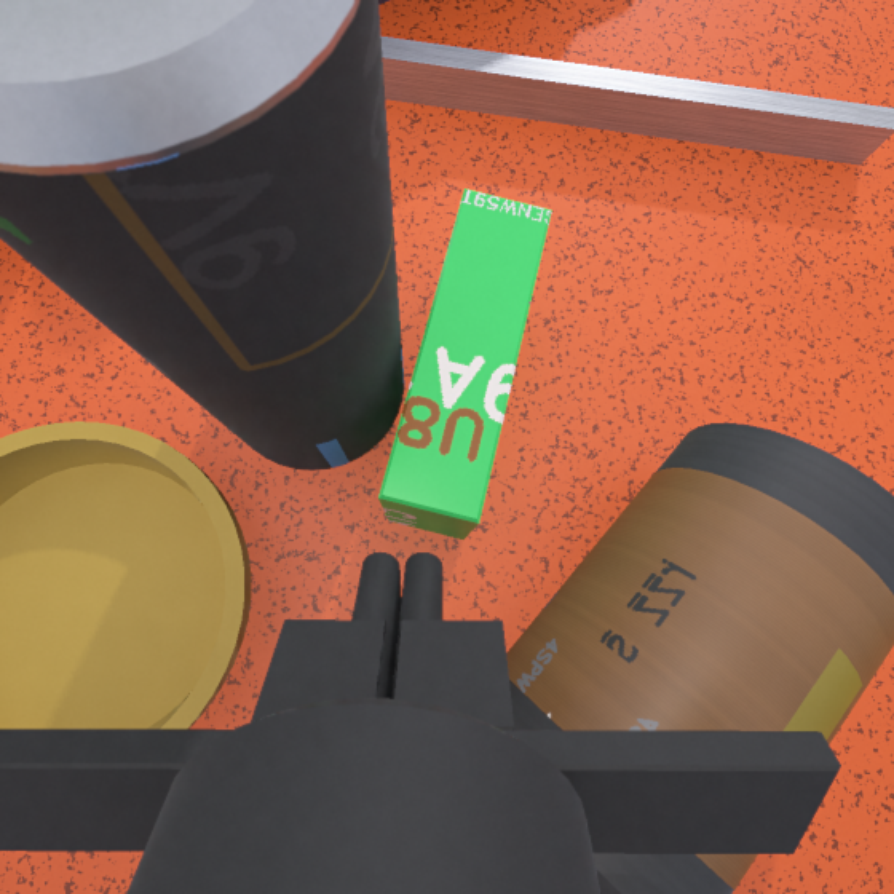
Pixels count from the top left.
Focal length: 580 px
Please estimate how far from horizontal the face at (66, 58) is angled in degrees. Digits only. 0
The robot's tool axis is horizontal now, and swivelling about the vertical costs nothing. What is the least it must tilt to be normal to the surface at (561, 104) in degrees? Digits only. 0
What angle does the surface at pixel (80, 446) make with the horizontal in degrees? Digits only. 81
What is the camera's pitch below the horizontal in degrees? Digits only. 76
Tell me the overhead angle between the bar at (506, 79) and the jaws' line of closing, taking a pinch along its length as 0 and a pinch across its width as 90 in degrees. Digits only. 7
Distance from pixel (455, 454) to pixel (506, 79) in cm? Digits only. 13.9
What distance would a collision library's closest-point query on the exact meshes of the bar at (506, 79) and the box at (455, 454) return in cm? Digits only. 6.7
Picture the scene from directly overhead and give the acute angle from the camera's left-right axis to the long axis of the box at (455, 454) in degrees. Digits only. 76
